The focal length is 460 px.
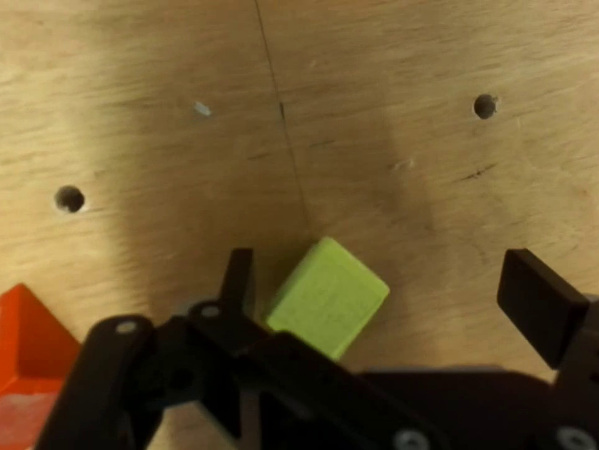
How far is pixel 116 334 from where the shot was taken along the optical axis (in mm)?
102

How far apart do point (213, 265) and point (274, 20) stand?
9.1 centimetres

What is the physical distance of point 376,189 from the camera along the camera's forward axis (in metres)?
0.175

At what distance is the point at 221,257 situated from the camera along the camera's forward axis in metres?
0.168

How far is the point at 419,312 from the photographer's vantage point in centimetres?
18.1

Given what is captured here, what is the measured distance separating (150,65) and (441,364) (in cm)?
15.7

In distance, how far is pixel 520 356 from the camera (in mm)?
188

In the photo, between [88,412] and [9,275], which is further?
[9,275]

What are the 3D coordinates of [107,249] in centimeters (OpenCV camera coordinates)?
(-6.8, 0.9, 16.2)

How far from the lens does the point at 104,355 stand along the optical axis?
0.313 feet

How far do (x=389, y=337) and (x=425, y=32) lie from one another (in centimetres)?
11.8

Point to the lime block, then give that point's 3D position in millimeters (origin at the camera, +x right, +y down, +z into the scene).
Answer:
[330, 297], at (10, 23, 144)

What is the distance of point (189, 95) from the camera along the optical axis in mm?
163

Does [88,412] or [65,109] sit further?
[65,109]

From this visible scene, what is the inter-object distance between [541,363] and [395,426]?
0.493 ft

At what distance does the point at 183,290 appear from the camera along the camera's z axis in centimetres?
16.7

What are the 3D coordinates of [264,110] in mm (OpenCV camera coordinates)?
(-13, -42, 167)

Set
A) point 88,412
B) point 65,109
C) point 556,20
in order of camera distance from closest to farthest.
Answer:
point 88,412 < point 65,109 < point 556,20
